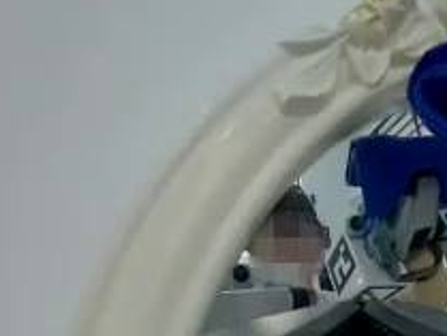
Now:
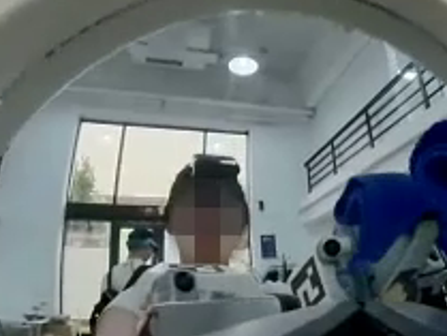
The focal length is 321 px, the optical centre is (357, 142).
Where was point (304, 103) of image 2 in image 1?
hidden
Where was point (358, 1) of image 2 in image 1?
out of view
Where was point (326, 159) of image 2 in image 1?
hidden
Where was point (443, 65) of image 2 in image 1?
out of view
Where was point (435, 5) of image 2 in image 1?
out of view
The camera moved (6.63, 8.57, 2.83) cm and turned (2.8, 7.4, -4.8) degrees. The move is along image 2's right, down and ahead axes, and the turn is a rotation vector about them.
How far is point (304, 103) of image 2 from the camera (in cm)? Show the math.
Match in image 1: hidden, so can't triangulate
Estimated depth: about 663.2 cm
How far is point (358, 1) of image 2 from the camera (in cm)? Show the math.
Match in image 1: out of view, so can't triangulate
Estimated depth: about 22.2 cm
